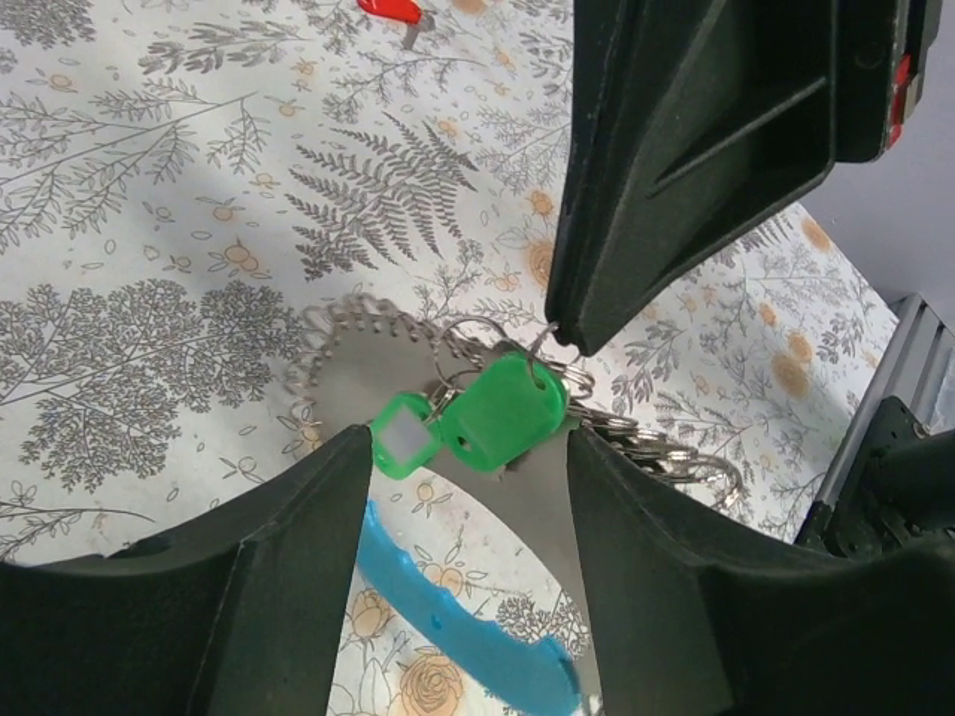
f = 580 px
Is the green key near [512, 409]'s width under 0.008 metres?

no

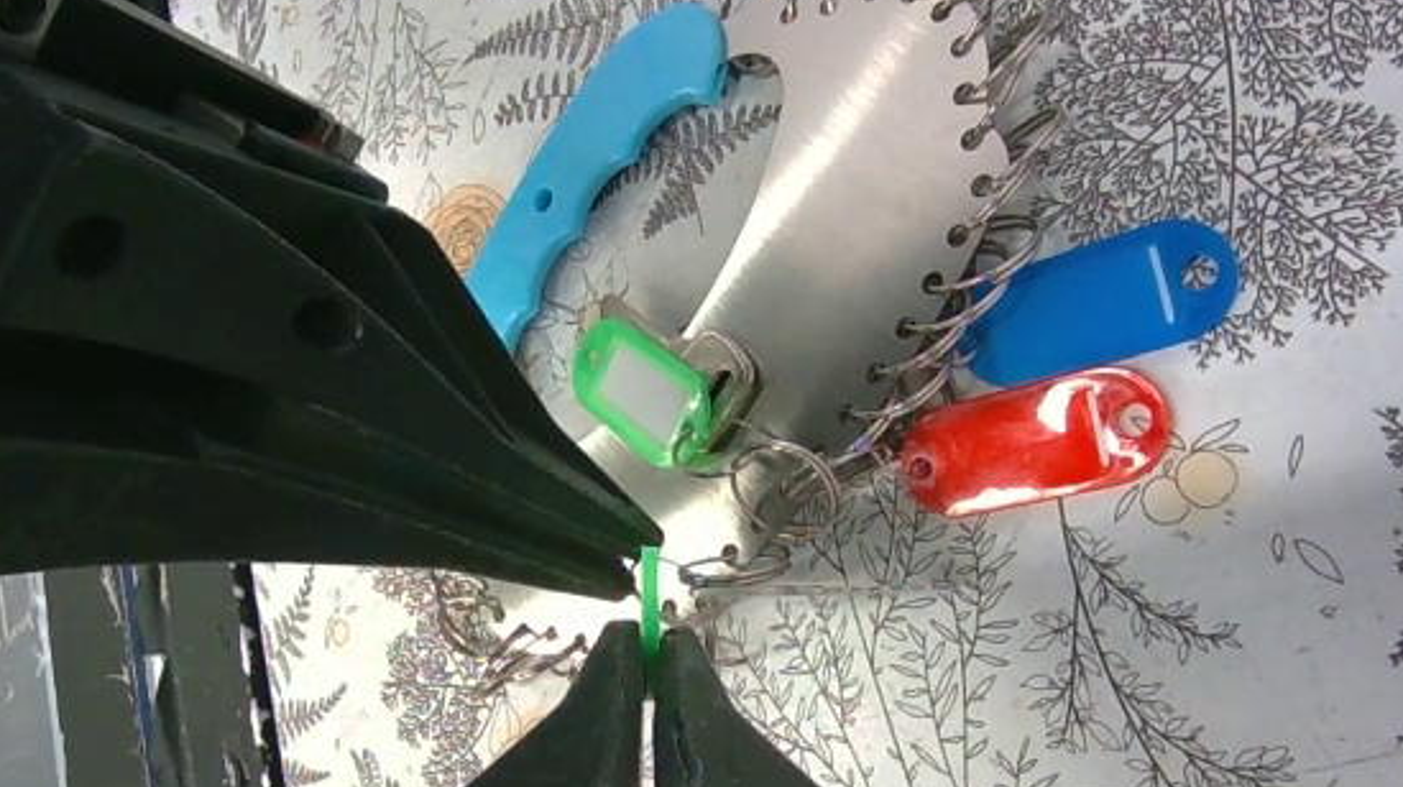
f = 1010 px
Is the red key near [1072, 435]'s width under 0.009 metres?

no

